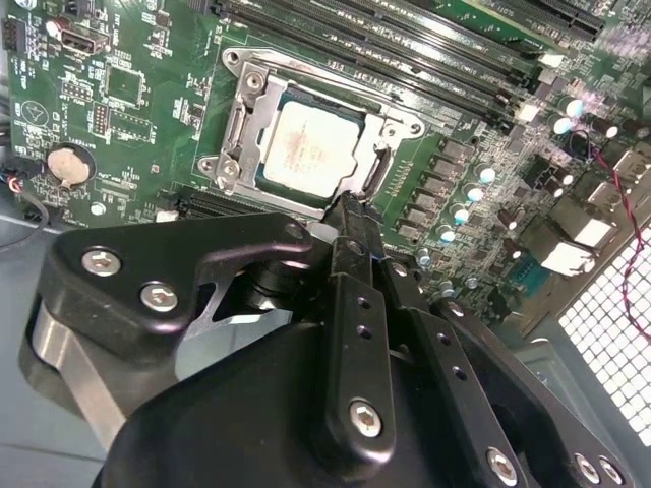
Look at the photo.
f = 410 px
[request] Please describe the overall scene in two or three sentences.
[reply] A multi-fingered robotic hand extends over a computer circuit board, with its fingertips close to a processor seated in a metal-framed socket. Long memory slots, capacitors and various other electronic components surround the socket. A perforated panel and a thin twisted wire are visible towards the right side.
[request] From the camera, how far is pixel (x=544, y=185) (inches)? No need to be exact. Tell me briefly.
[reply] By my estimate, pixel (x=544, y=185) is 8 inches from the camera.
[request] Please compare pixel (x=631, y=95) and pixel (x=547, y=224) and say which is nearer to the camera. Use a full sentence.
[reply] Of pixel (x=631, y=95) and pixel (x=547, y=224), the shallower in depth is pixel (x=631, y=95).
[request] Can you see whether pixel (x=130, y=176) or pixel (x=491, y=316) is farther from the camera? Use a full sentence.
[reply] In this photo, of pixel (x=130, y=176) and pixel (x=491, y=316), the more distant one is pixel (x=491, y=316).
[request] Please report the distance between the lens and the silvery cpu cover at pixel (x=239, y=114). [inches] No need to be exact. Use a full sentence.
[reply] The z-distance from the camera to the silvery cpu cover at pixel (x=239, y=114) is 8 inches.
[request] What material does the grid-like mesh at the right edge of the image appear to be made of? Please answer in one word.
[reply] Metal
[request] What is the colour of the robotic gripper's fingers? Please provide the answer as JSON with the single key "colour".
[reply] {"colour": "black"}
